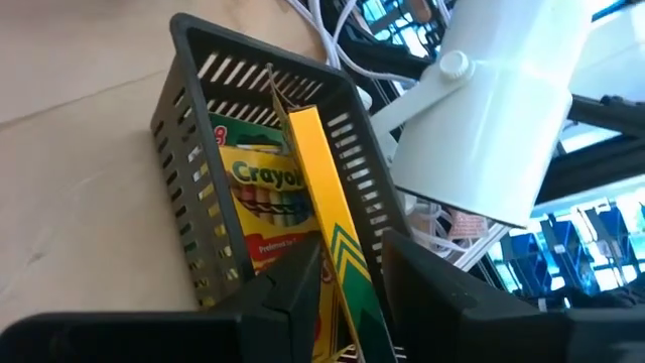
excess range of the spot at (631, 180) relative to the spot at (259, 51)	18.3 cm
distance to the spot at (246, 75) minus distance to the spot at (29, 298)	5.2 cm
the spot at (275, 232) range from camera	14.0 cm
